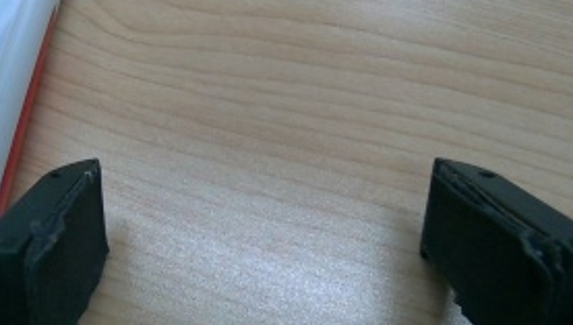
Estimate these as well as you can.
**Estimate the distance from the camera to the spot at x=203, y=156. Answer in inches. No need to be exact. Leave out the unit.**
5

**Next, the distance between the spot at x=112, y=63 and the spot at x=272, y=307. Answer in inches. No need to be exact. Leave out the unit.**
3

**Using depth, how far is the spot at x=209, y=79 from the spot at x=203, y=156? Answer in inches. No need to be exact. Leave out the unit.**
1

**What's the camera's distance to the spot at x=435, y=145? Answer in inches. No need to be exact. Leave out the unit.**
5

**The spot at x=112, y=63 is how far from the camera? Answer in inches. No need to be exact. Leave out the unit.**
5

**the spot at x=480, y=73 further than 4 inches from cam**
Yep

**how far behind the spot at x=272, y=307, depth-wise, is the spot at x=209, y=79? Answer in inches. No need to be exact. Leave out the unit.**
1

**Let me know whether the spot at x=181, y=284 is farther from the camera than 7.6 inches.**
Nope

